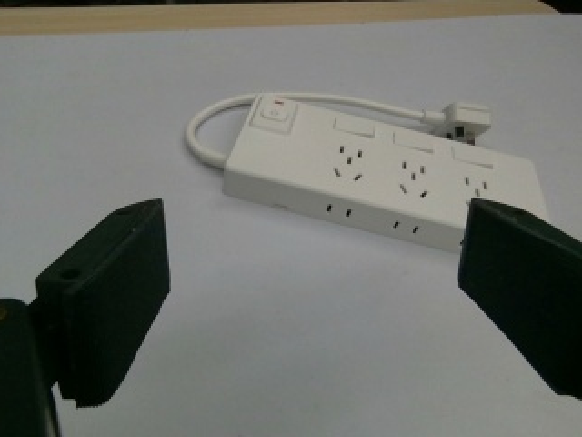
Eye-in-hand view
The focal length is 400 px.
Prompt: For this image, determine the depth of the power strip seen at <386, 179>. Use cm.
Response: 26.0 centimetres

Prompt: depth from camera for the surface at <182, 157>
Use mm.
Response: 280 millimetres

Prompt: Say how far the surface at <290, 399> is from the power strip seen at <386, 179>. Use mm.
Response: 147 millimetres

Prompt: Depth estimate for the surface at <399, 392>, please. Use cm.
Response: 19.9 centimetres

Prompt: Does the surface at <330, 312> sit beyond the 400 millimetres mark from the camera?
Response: no

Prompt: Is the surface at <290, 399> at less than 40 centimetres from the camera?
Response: yes

